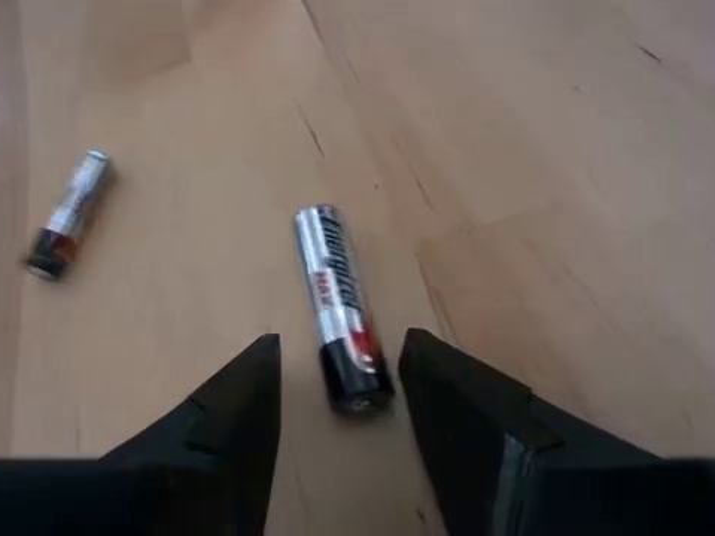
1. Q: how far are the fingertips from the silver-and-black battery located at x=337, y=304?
0.5 inches.
